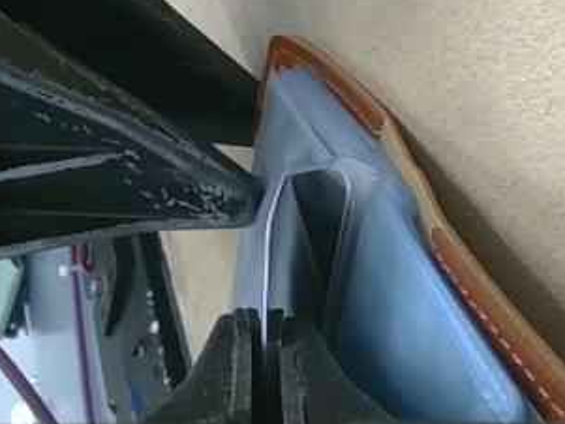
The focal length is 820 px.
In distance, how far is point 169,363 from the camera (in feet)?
1.197

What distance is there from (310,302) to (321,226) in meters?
0.015

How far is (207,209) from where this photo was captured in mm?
192

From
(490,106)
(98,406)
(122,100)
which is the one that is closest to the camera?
(490,106)

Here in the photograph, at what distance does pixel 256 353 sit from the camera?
0.118 m

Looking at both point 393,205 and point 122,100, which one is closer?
point 393,205

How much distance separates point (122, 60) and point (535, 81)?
4.81 inches

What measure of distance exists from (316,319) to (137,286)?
26.6 centimetres

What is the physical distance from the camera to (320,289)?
0.153 metres

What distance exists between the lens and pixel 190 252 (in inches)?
12.93

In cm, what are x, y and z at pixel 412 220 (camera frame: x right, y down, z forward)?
(2.2, 0.1, 14.1)

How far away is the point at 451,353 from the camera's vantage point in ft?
0.390

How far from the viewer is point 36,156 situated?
7.32 inches

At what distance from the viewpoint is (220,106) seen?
0.714ft

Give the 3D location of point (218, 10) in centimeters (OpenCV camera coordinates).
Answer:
(-2.2, -6.9, 27.2)

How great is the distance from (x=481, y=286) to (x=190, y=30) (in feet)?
0.387

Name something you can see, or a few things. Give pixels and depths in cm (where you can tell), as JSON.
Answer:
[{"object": "card", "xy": [267, 254]}, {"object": "holder", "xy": [410, 291], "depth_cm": 13.0}]

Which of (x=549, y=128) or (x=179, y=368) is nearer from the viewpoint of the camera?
(x=549, y=128)
